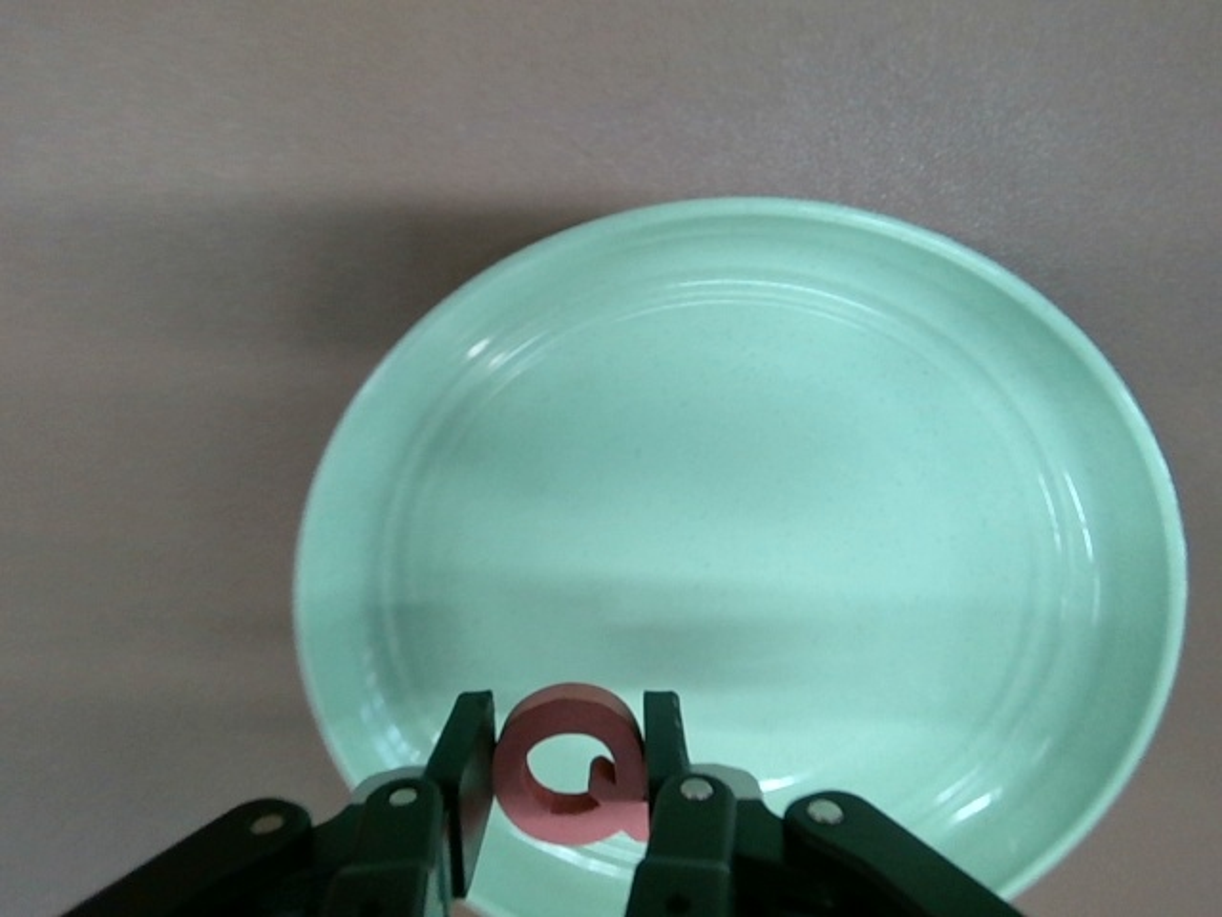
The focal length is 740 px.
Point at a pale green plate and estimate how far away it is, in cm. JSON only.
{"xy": [764, 480], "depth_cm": 17.7}
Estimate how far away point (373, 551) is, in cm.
17.4
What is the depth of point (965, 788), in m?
0.191
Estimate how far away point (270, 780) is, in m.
0.214
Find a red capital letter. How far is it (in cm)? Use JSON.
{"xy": [568, 768], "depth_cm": 19.9}
